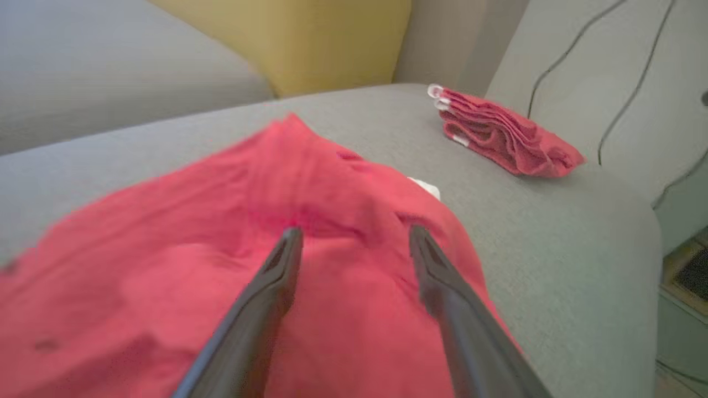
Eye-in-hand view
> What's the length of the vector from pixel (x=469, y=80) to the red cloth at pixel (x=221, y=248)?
around 736 millimeters
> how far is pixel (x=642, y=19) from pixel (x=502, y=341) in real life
around 874 millimeters
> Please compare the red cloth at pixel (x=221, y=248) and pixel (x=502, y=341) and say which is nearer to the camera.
pixel (x=502, y=341)
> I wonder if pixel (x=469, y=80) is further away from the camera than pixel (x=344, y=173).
yes
